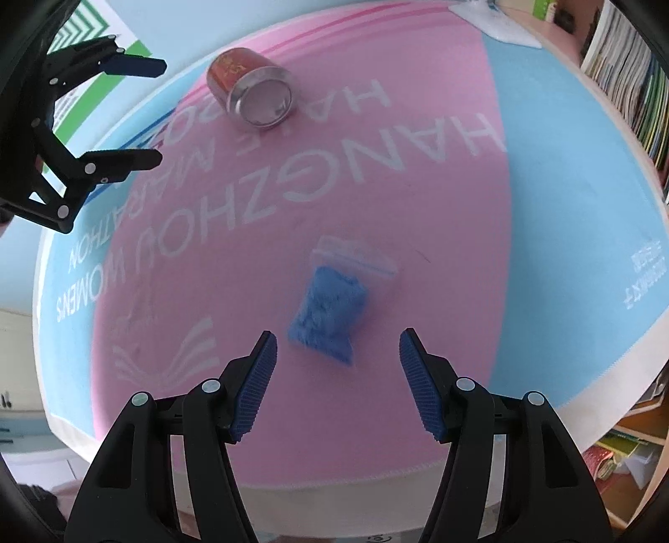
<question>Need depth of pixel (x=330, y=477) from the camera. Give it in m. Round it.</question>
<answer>0.13 m.</answer>
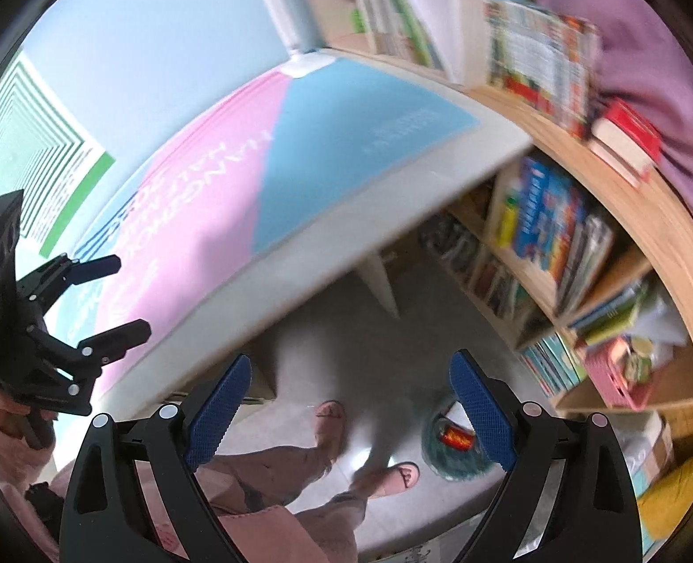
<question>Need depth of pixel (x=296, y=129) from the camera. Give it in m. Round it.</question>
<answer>0.38 m.</answer>
